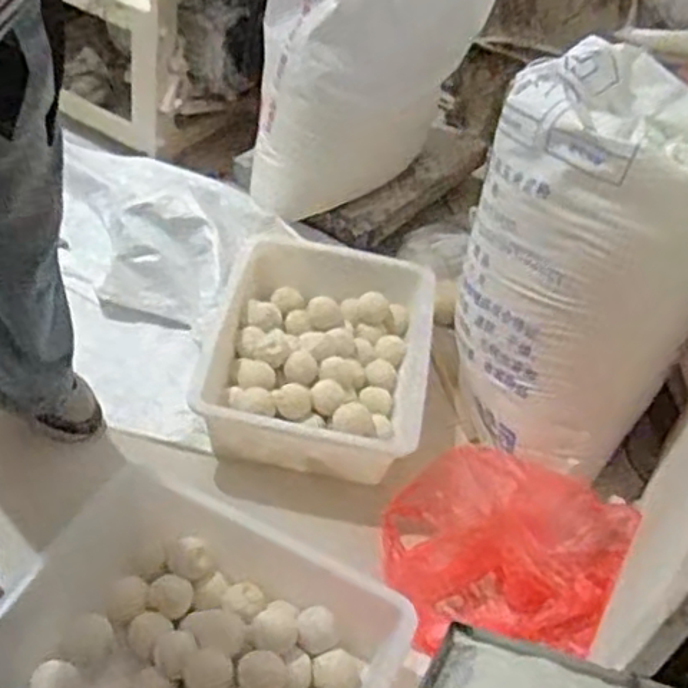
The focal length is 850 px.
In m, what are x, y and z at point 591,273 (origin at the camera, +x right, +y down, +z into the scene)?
(0.296, -0.085, 1.042)

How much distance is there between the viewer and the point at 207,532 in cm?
105.9

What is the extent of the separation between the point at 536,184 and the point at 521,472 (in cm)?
37.1

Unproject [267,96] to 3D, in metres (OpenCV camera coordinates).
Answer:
(-0.128, -0.408, 1.411)

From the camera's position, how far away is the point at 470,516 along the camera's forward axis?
112.6 cm

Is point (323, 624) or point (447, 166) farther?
point (447, 166)

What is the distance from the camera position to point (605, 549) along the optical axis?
1.048 m

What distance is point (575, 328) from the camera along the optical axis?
1088 millimetres

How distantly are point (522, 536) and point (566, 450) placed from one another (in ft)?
0.513

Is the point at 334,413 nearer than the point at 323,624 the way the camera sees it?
No

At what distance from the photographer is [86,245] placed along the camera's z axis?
1451 millimetres

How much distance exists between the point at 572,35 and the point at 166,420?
104.8 cm

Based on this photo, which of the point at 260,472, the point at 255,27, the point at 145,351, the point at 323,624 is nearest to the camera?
the point at 323,624

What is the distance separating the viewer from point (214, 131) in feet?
5.401

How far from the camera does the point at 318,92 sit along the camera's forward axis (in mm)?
1335

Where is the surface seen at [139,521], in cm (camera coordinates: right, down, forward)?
(-26.1, 22.6, 106.6)

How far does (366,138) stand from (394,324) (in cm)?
29.8

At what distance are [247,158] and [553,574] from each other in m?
0.922

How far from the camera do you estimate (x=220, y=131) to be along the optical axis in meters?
1.650

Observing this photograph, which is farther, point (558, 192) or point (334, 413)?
point (334, 413)

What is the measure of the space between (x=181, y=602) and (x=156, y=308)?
0.529m

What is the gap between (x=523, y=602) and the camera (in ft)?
3.510

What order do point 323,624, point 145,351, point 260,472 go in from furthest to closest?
point 145,351 → point 260,472 → point 323,624
